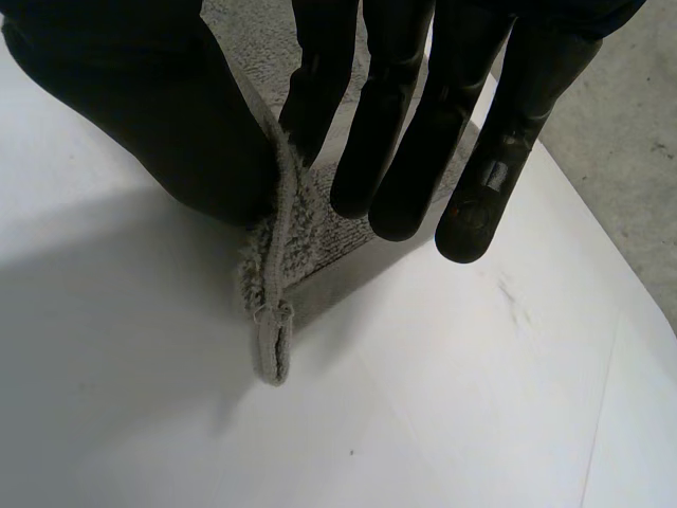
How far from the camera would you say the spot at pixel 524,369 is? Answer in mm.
266 millimetres
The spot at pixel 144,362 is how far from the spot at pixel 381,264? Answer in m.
0.131 metres
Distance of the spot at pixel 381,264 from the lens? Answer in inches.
8.9 inches
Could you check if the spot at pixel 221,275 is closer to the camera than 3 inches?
No
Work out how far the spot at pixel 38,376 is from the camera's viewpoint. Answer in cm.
11.5 centimetres
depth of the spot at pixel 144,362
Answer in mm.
133 millimetres
